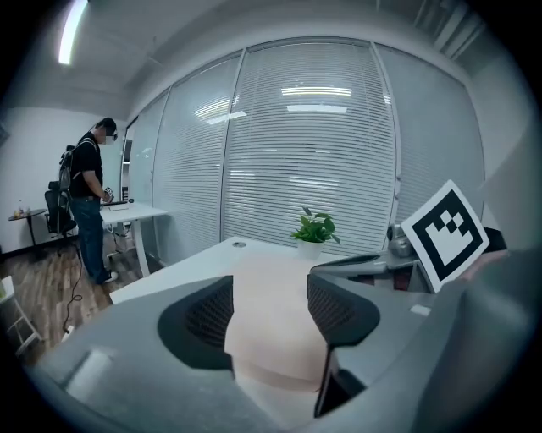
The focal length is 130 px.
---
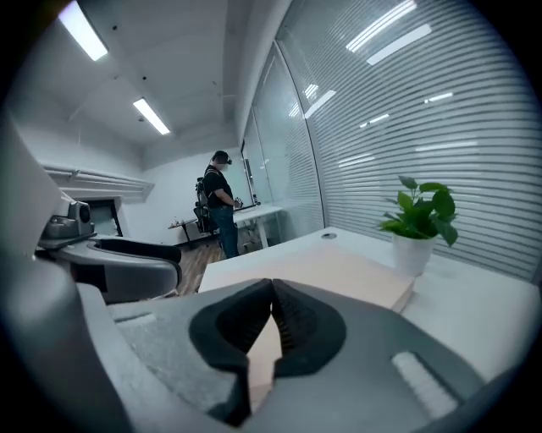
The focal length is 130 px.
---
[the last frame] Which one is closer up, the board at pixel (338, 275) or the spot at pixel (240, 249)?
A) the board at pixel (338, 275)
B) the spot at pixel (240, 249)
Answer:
A
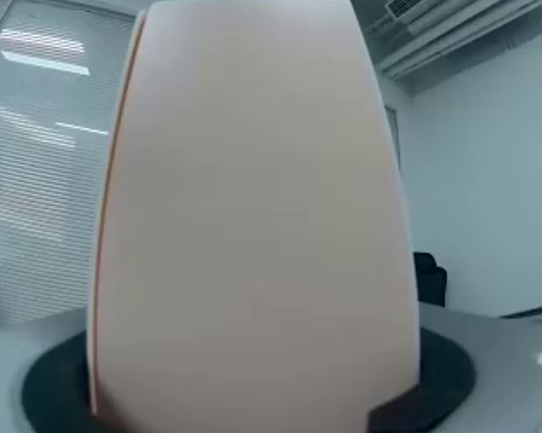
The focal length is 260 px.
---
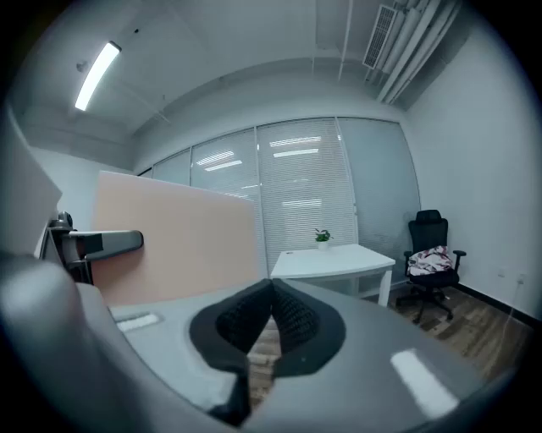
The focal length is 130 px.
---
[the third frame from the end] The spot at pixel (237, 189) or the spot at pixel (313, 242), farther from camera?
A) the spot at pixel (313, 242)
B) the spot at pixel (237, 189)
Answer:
B
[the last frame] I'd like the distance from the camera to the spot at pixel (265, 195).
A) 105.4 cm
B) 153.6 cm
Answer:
B
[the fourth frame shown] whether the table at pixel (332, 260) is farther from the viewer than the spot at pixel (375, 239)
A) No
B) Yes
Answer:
A
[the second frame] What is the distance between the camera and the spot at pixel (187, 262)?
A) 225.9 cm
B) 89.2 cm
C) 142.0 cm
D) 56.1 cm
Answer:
A
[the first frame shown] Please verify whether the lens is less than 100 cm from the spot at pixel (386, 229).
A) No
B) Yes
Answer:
B
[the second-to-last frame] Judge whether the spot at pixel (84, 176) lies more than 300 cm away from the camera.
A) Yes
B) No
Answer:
B
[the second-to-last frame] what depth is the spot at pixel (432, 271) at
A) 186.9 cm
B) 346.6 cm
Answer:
A
